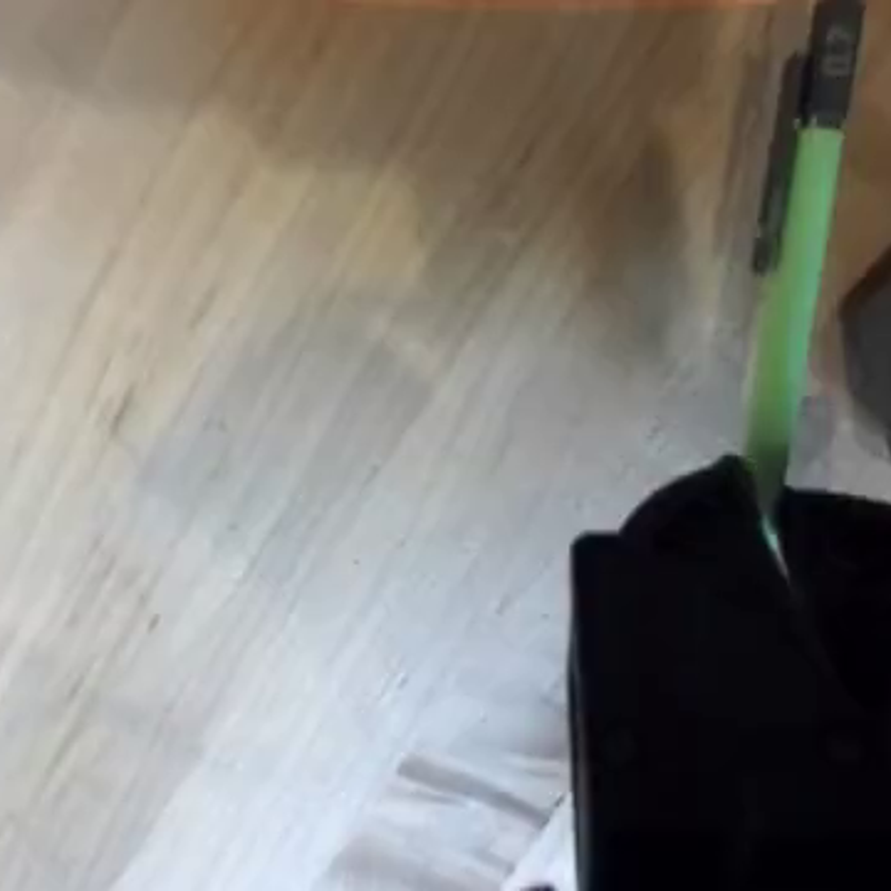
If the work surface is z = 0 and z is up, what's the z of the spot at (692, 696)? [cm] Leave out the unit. 12.0
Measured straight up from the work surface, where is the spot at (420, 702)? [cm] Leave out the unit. 0.0
